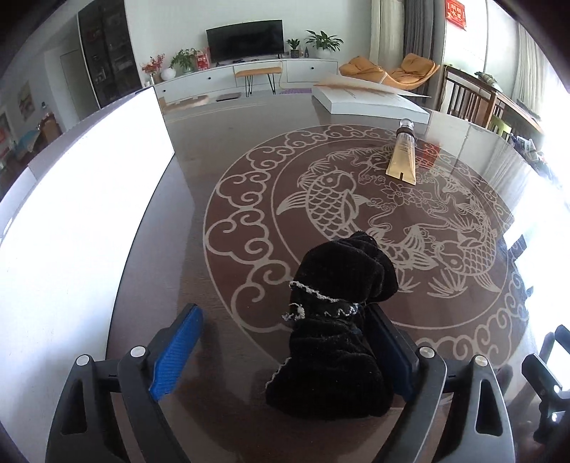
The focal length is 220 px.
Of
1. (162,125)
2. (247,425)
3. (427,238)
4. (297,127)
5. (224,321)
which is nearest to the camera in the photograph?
(247,425)

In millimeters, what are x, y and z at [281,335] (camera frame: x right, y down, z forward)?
(1, 50, 117)

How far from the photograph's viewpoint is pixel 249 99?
0.379 meters

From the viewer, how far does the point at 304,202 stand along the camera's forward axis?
17.8cm

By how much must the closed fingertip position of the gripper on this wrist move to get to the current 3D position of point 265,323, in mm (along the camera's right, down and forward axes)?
(-8, 10, -9)

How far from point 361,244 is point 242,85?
2776 mm

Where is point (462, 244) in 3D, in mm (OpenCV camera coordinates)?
(162, -2, 144)

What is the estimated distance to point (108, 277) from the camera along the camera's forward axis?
126 mm

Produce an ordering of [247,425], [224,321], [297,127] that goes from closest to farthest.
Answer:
1. [247,425]
2. [224,321]
3. [297,127]

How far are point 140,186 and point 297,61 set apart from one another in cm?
270.3

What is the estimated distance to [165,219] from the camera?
17.8 centimetres

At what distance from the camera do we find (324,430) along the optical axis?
3.26 inches

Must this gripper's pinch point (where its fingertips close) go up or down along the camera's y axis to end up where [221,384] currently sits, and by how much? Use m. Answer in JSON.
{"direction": "down", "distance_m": 0.041}

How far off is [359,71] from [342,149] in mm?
1932

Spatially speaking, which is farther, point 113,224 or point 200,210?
point 200,210

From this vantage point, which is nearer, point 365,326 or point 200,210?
point 365,326

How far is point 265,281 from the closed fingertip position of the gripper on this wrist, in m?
0.017

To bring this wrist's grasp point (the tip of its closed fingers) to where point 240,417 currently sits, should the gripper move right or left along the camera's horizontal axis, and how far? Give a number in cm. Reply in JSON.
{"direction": "left", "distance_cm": 2.0}

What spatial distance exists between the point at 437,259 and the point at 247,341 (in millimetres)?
149

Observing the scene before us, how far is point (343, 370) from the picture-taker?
0.242 ft

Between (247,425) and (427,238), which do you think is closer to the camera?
(247,425)

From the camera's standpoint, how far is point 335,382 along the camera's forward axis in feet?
0.240

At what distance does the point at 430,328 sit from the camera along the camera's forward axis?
0.109 m

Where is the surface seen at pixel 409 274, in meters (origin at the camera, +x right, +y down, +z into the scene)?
(0.090, 0.019, 0.133)

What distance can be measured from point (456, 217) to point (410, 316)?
0.126m

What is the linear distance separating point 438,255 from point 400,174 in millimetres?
101

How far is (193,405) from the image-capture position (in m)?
0.092
